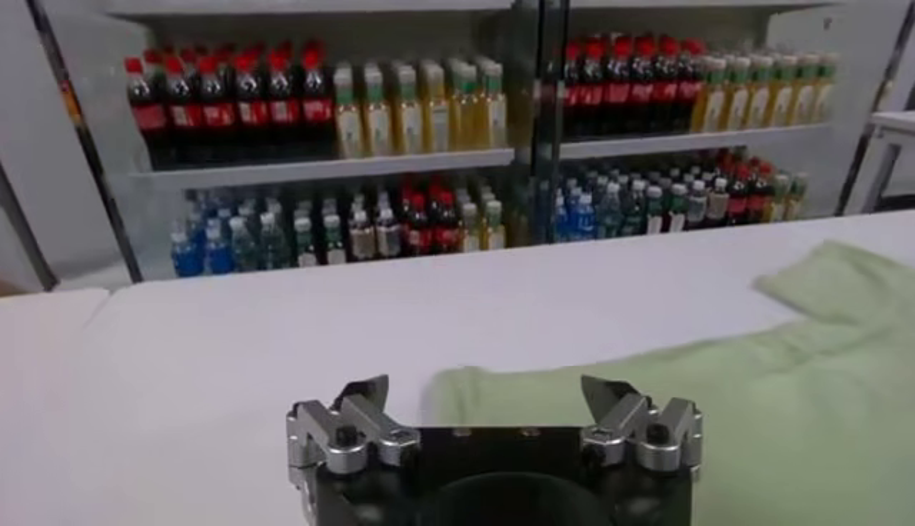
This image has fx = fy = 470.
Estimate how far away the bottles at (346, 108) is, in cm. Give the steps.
Real span ~ 22.1 cm
Endpoints: (343, 63), (351, 157)
Span in pixels = sqrt((351 - 343)**2 + (157 - 63)**2) = 94 px
Depth = focal length * real span / span in pixels = 470 * 22.1 / 94 = 110.5 cm
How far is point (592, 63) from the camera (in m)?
1.19
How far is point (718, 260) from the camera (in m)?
0.50
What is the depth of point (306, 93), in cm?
107.0
